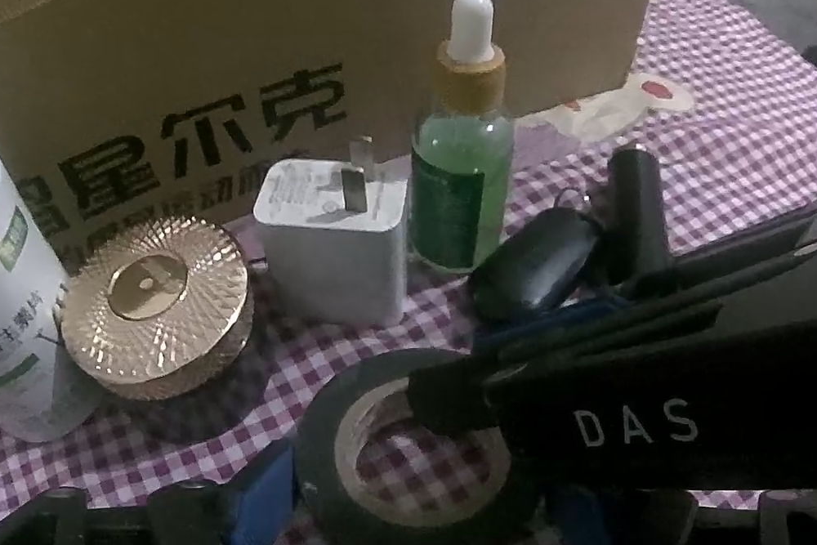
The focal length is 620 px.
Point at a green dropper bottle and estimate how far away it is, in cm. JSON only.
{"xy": [463, 140], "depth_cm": 16.9}
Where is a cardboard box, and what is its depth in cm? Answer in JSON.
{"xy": [209, 11], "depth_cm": 15.5}
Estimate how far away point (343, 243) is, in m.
0.166
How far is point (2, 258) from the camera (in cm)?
12.4
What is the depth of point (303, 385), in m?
0.185
